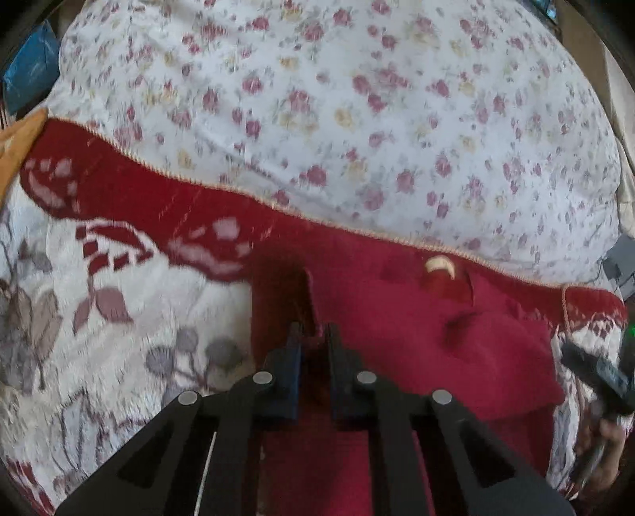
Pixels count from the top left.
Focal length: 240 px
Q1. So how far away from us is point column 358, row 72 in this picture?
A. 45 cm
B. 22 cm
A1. B. 22 cm

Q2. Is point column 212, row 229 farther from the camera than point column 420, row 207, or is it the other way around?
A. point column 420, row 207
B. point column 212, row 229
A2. A. point column 420, row 207

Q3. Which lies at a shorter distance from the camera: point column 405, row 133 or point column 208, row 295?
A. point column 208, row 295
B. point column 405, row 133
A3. A. point column 208, row 295

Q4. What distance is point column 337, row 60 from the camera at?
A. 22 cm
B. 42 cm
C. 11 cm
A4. A. 22 cm

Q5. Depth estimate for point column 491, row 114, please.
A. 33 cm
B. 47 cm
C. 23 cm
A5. C. 23 cm

